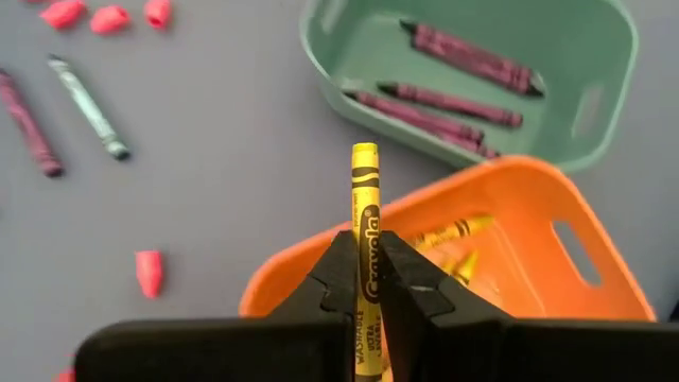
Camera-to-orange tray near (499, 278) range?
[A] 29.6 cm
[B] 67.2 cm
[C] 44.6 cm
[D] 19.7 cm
[D]
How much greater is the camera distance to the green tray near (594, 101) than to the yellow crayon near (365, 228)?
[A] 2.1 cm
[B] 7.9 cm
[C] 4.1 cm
[B]
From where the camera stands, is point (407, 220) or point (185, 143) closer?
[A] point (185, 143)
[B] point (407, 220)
[B]
